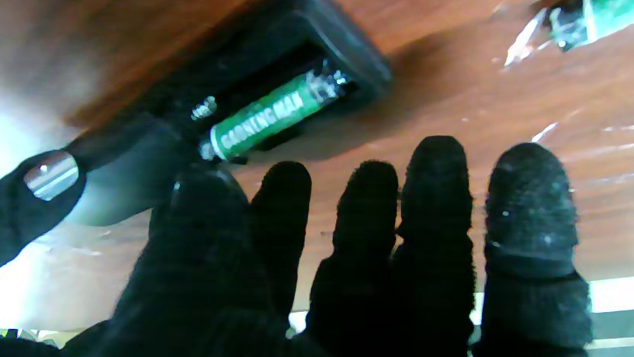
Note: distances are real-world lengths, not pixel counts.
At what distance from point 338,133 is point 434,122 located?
0.032 metres

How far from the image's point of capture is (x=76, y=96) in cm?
12.3

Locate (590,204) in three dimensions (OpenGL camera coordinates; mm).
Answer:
(143, -14, -229)

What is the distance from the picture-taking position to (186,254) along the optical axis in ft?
0.247

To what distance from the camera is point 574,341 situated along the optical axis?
9.8 centimetres

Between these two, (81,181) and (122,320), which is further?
(81,181)

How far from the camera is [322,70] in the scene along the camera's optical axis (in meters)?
0.109

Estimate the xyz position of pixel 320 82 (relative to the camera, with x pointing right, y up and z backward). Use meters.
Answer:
(0.000, 0.024, -0.110)

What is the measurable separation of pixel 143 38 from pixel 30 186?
60 millimetres

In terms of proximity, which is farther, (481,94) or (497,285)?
(481,94)

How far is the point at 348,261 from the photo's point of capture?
12.0 cm

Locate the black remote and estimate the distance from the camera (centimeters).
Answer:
(292, 40), 10.2 centimeters

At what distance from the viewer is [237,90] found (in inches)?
4.57

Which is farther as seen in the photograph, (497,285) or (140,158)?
(140,158)

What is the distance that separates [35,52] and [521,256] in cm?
12.8

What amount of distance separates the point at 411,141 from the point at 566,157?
0.069 m

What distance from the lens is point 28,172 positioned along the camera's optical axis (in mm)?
125

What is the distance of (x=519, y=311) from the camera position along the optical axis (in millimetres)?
99
